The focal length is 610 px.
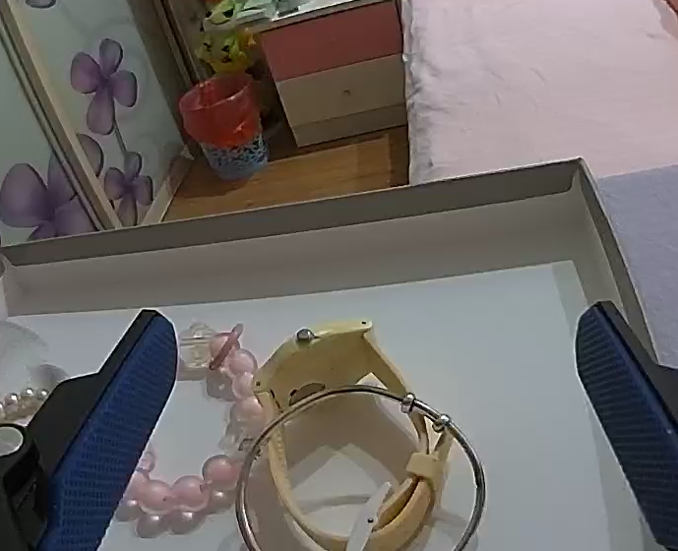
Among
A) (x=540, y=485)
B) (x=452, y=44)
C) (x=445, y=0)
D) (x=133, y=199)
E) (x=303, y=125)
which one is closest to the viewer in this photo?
(x=540, y=485)

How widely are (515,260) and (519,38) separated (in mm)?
1073

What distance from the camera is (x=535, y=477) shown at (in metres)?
0.177

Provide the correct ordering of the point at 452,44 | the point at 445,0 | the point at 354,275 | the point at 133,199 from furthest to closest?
1. the point at 133,199
2. the point at 445,0
3. the point at 452,44
4. the point at 354,275

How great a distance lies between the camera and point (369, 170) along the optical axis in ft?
5.801

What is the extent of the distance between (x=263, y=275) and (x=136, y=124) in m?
1.724

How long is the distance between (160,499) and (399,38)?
1.707 metres

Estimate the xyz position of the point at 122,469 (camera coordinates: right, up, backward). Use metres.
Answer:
(-0.035, -0.033, -0.091)

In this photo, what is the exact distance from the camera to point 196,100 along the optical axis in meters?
1.932

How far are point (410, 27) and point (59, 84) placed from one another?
941 mm

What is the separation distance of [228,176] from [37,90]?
0.729m

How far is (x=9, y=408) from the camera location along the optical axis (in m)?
0.259

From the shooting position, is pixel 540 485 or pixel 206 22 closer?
pixel 540 485

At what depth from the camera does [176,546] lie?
19.2 cm

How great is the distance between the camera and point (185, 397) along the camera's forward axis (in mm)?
247

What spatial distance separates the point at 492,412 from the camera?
0.200 metres

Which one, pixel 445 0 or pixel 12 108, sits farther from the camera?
pixel 445 0

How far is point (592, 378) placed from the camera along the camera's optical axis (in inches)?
4.09

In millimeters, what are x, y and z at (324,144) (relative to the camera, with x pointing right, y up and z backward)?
(-50, 431, -1973)

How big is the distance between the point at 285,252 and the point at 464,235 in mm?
83

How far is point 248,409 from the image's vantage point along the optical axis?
0.224 m

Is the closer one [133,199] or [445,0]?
[445,0]

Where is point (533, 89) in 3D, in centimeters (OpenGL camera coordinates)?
(34.1, 31.9, -98.8)
